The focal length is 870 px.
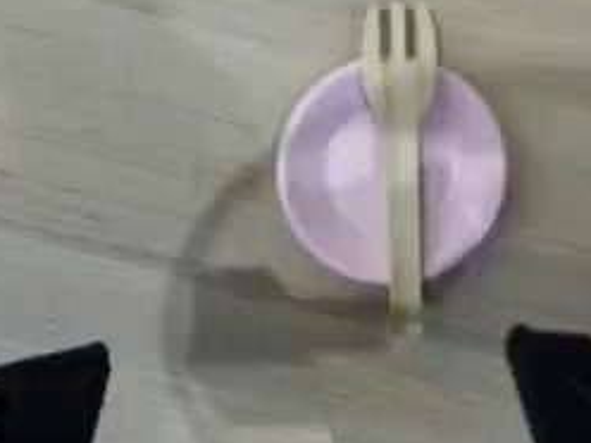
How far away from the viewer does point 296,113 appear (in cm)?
30.5

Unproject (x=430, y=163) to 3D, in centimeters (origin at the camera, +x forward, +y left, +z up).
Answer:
(30.7, -4.7, 2.0)

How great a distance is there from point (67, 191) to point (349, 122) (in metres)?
0.108

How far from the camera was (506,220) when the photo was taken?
31.2 cm

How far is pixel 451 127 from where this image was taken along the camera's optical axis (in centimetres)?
30.3

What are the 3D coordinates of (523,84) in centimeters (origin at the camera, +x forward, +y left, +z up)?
(30.7, -7.9, 4.8)

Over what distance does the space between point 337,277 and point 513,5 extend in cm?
11.3

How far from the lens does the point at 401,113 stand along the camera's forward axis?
30.1 centimetres

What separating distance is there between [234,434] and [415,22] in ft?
0.540

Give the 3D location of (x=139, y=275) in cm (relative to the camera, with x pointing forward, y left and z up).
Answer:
(32.7, 5.8, -2.0)

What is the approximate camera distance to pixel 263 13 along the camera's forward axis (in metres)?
0.314

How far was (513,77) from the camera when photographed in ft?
1.008

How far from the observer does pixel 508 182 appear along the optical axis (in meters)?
0.311

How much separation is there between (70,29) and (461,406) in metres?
0.199

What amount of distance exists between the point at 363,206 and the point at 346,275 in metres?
0.026

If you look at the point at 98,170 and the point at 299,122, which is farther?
the point at 98,170

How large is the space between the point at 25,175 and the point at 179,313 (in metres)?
0.078

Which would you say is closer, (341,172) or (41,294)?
(341,172)

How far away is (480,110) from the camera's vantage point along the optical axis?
0.981 feet

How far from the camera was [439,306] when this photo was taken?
1.039ft
